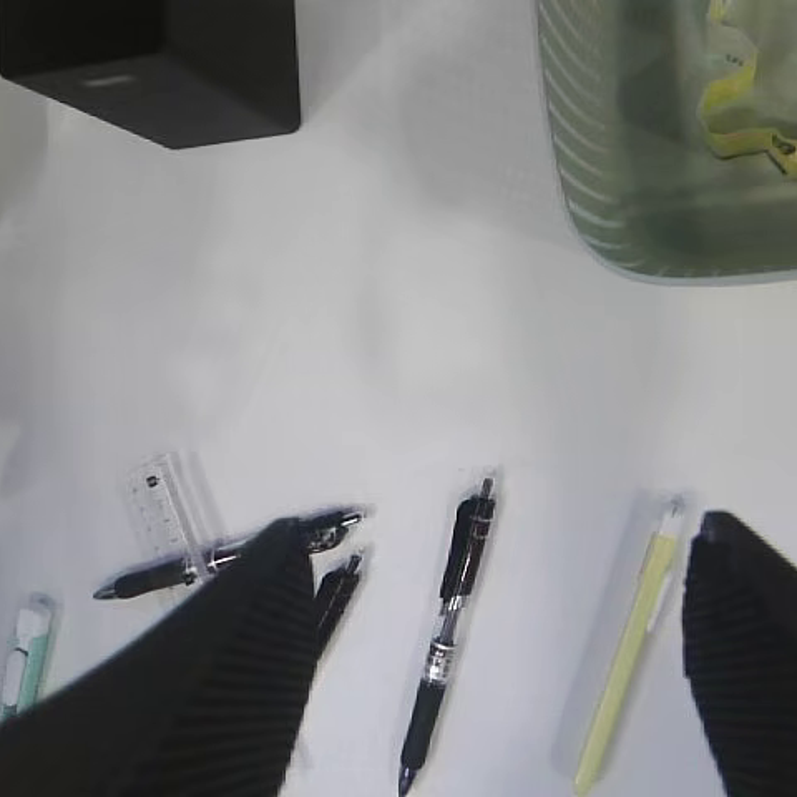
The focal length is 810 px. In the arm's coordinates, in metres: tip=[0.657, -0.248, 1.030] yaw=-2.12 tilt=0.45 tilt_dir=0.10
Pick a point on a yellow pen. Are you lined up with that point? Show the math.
Yellow pen: pixel (655, 580)
Going straight down, the gripper lands at: (638, 385)
Gap right in the image: about 0.009 m
Gap up in the image: about -0.078 m
Image right, in the arm's axes = (cos(yaw), sin(yaw)) = (cos(-2.12), sin(-2.12)) = (-0.522, -0.853)
Image up, in the arm's axes = (-sin(yaw), cos(yaw)) = (0.853, -0.522)
Move = gap right * image right + gap up * image up = 0.009 * (-0.522, -0.853) + (-0.078) * (0.853, -0.522) = (-0.071, 0.033) m
Target = tip + move = (0.657, -0.248) + (-0.071, 0.033) = (0.586, -0.215) m
Distance to move = sqrt((-0.071)^2 + 0.033^2) = 0.078 m
Lined up (within 0.02 m)? 0.078 >= 0.02, so no
